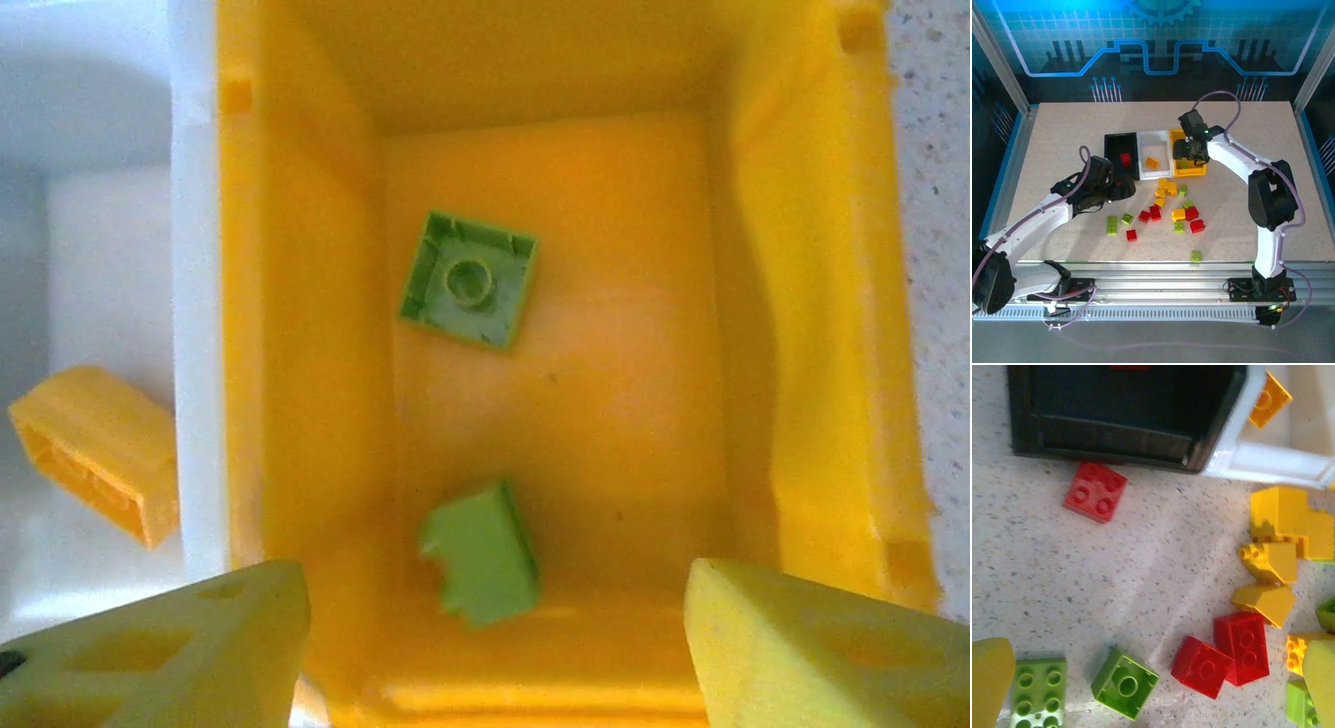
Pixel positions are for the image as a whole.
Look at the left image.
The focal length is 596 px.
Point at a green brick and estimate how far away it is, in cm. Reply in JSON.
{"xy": [479, 552], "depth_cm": 14.7}
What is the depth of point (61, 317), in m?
0.200
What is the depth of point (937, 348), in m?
0.168
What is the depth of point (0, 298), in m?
0.187
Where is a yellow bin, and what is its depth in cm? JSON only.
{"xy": [819, 304], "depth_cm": 11.1}
